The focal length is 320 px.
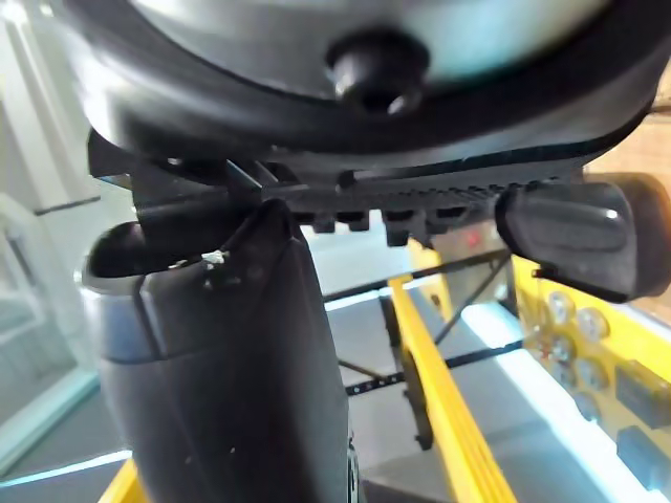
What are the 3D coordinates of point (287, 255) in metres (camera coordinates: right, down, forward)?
(-0.012, 0.000, 0.071)

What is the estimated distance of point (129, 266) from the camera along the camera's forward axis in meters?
0.065

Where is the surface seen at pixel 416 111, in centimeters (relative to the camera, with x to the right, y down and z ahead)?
(1.2, -2.4, 5.2)

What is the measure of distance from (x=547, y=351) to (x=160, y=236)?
1323 millimetres

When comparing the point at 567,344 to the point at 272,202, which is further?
the point at 567,344

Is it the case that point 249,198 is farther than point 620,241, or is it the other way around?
point 620,241

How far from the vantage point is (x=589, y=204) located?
36.0 cm

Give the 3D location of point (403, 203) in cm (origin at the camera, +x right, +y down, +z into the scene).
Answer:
(1.7, -1.5, 8.7)

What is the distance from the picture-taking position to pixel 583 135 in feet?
0.188

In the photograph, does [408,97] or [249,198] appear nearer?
[408,97]

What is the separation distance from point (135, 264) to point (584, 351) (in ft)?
3.797

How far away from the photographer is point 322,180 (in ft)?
0.232

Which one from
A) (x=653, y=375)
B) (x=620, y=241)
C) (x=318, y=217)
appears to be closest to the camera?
(x=318, y=217)

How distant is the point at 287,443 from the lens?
66 millimetres

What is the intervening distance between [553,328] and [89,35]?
1272 millimetres

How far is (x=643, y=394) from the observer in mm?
718

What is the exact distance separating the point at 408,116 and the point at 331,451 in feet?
0.257

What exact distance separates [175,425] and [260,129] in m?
0.053

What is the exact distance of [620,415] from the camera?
2.644ft

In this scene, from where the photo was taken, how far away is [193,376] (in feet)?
0.180

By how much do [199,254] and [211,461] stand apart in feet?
0.131

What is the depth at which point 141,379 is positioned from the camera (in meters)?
0.055

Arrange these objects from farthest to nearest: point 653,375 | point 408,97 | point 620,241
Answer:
point 653,375
point 620,241
point 408,97
